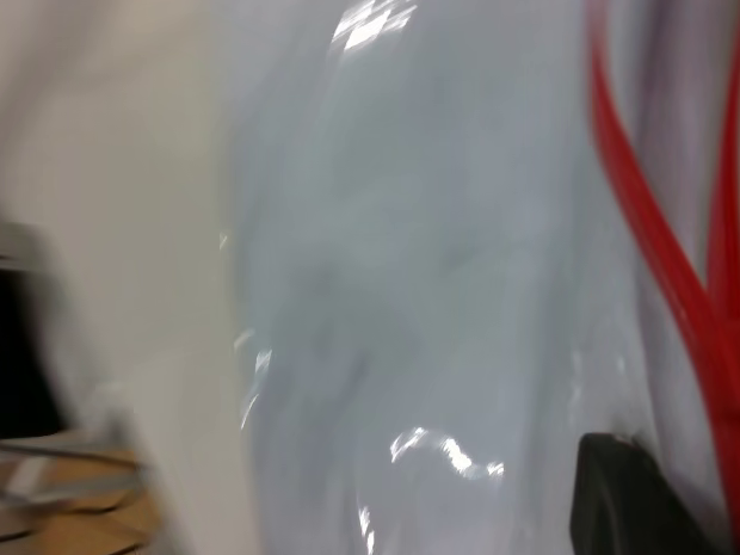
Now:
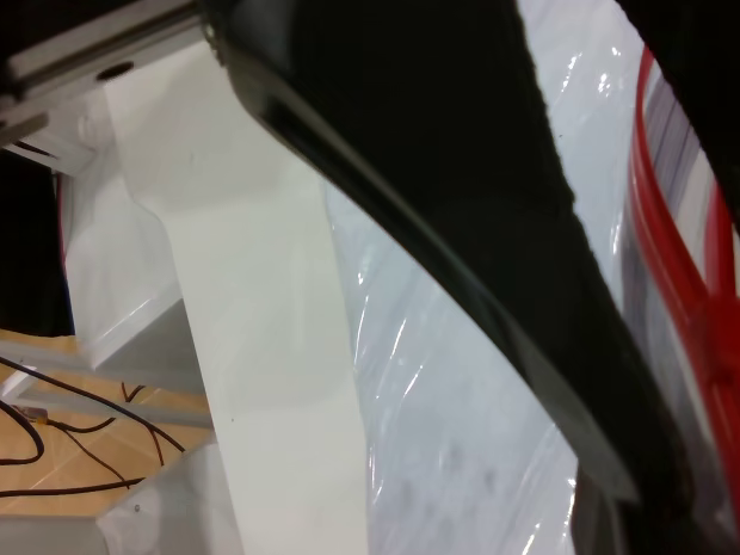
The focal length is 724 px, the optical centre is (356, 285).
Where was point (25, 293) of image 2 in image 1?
[21, 394]
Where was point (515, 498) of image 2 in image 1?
[367, 315]
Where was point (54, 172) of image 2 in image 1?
[14, 274]
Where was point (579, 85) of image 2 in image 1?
out of view
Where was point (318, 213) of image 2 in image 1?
[148, 148]
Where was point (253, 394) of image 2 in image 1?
[146, 346]
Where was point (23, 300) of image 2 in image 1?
[21, 402]
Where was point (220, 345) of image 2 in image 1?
[109, 316]
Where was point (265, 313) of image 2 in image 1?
[135, 265]
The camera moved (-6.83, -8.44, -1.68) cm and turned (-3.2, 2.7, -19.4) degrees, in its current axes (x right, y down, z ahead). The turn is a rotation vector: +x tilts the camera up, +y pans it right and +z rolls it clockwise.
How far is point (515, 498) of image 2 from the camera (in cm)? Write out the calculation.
Same point in image 1: (367, 315)
Lens distortion: small
Without the rotation = (367, 315) rotated by (3.2, -2.7, 19.4) degrees = (330, 272)
Disparity in y = 272 - 498 = -226 px
Pixels from centre = 272 - 285 = -13 px
Depth = (focal length · move down - pixels from centre · move ahead) / disparity = (724 · (-8.44) - (-13) · (-1.68)) / (-226) = (-6110.56 - 21.84) / (-226) = -6132.4 / (-226) = 27.1 cm
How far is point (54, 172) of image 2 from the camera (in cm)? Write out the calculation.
Same point in image 1: (14, 274)
Lens distortion: small
Without the rotation = (14, 274) rotated by (3.2, -2.7, 19.4) degrees = (0, 111)
Disparity in y = 111 - 172 = -61 px
Pixels from centre = 111 - 285 = -174 px
Depth = (focal length · move down - pixels from centre · move ahead) / disparity = (724 · (-8.44) - (-174) · (-1.68)) / (-61) = (-6110.56 - 292.32) / (-61) = -6402.88 / (-61) = 105.0 cm
